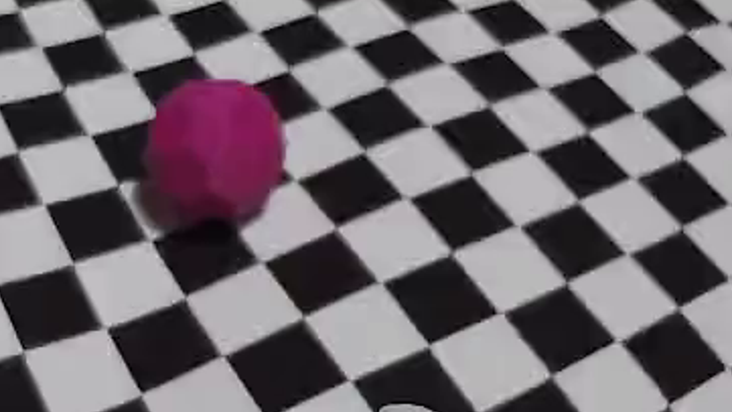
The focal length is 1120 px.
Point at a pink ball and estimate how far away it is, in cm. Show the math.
Position in the image: (215, 147)
Endpoints: (214, 82), (214, 218)
Span in the image = 218 - 82 = 136 px
Real span ≈ 3.2 cm
Depth = focal length * real span / span in the image = 1120 * 3.2 / 136 = 26.4 cm
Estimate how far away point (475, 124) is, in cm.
29.4
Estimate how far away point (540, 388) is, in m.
0.24
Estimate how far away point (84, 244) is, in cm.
26.5
